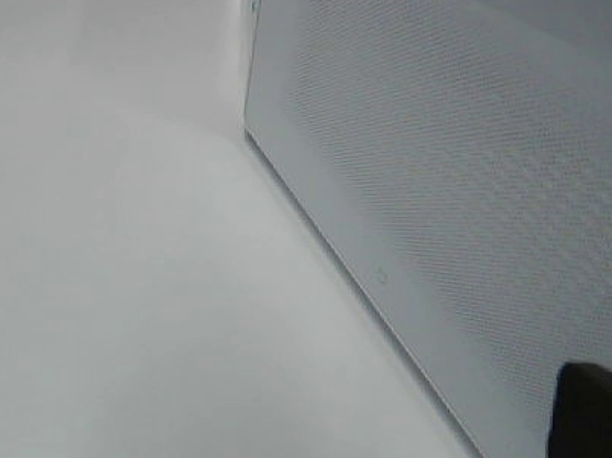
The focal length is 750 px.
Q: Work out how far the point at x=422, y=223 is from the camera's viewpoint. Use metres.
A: 0.378
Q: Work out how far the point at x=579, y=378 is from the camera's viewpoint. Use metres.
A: 0.115
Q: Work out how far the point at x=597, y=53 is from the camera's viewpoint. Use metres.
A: 0.265
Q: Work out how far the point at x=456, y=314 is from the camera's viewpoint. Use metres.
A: 0.376
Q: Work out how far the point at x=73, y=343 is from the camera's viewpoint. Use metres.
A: 0.400
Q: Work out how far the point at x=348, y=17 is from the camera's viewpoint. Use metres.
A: 0.383
